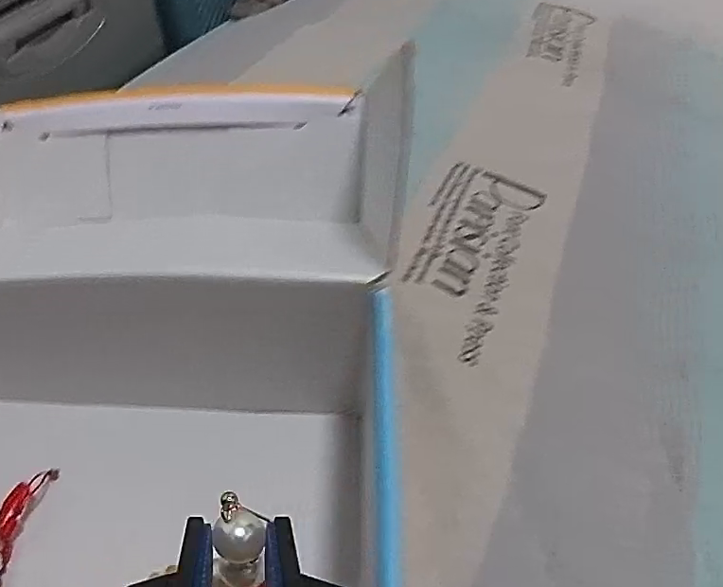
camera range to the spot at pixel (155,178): 48.3 cm
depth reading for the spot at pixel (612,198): 58.6 cm
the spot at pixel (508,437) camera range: 36.6 cm
